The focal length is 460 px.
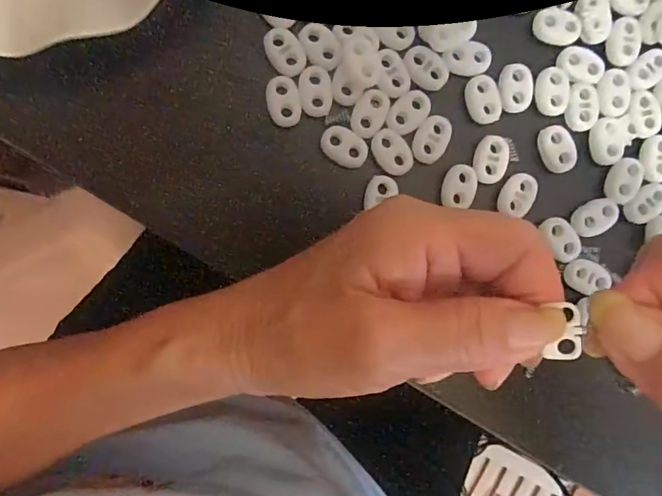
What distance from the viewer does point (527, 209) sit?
0.23 m

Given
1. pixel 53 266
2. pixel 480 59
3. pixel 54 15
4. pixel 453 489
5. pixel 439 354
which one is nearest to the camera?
pixel 439 354

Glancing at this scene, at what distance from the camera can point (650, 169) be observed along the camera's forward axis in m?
0.24

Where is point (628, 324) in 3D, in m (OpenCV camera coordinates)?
(0.087, 0.023, 0.143)

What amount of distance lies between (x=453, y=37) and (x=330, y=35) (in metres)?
0.06

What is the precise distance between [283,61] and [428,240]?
11.5cm

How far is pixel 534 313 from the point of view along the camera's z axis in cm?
15.2

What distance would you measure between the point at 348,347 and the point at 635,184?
7.11 inches

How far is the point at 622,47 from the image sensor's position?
234mm

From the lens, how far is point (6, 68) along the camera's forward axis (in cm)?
16.9

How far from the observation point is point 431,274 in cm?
14.9

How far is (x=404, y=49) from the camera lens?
218mm

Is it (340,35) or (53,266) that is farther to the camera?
(53,266)

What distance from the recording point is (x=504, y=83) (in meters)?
0.23

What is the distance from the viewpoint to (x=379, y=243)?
145 mm

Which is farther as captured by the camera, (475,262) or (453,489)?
(453,489)

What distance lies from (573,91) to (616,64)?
0.094ft

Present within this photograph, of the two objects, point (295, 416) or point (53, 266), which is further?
point (53, 266)

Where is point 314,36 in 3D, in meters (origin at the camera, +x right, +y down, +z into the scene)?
(-0.008, -0.096, 0.210)

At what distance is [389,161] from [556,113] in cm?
8.4

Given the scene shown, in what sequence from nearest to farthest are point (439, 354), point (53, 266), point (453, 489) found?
point (439, 354), point (453, 489), point (53, 266)

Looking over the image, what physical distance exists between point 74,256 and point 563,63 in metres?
1.10

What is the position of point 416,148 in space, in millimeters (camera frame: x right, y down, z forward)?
(39, -46, 219)
